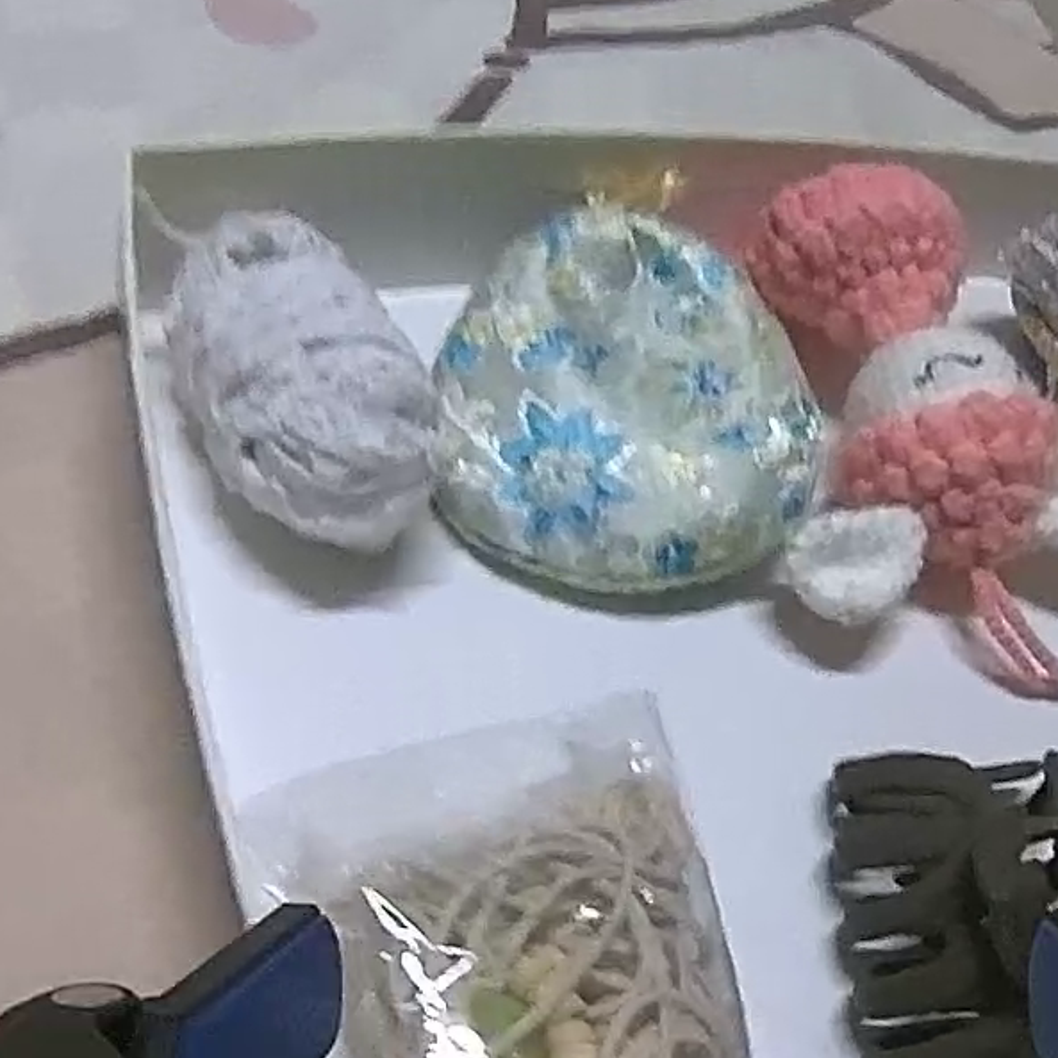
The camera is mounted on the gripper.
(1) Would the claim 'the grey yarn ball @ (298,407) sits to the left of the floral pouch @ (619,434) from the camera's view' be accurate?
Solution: Yes.
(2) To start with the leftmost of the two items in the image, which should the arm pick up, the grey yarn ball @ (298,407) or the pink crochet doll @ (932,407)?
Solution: The grey yarn ball.
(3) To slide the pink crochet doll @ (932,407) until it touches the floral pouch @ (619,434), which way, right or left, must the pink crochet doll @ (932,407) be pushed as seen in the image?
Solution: Left.
